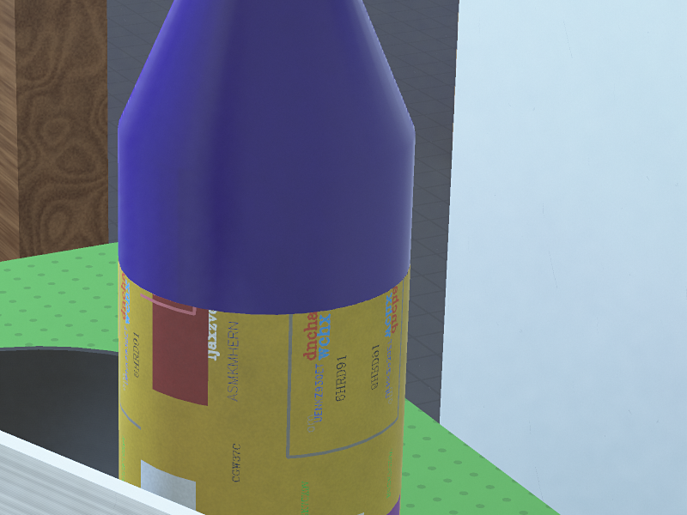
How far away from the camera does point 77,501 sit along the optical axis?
611 millimetres

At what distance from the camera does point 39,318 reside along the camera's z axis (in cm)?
100.1

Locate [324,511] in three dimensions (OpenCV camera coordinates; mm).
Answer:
(-5, 65, 651)

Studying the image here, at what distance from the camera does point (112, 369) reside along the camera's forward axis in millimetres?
864

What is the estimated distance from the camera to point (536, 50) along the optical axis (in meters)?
1.089

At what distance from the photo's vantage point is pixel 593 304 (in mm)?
1081

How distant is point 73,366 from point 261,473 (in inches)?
9.29

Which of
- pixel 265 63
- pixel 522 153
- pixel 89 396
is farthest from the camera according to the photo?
pixel 522 153

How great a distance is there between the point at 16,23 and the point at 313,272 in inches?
53.29

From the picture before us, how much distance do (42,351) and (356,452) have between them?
0.241 metres

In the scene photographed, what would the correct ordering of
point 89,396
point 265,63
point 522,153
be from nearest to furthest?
1. point 265,63
2. point 89,396
3. point 522,153

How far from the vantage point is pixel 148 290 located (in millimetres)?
638

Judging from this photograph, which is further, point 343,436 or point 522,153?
point 522,153

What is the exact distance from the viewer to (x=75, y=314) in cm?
100.5

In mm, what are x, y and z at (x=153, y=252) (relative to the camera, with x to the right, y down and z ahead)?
(-47, -1, 633)

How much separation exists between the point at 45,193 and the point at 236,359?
1393mm

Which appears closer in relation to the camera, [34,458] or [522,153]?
[34,458]

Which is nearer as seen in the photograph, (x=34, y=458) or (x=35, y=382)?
(x=34, y=458)

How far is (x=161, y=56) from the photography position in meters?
0.630

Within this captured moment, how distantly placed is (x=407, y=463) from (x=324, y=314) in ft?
0.878

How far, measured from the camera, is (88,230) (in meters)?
2.037

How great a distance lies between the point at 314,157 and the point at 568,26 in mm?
466

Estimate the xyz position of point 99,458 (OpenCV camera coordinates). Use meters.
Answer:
(-0.083, 0.068, 0.857)
